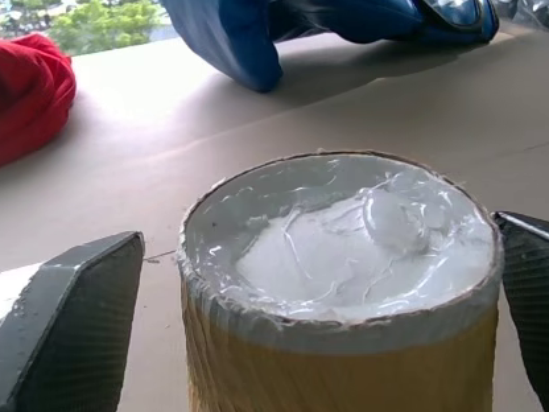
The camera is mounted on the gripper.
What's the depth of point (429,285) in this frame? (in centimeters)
7.5 centimeters
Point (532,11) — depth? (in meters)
0.480 meters
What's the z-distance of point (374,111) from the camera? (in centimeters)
33.9 centimeters
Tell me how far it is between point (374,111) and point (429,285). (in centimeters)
27.7 centimeters
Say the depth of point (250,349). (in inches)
2.9 inches
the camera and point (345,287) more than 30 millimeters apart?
Yes
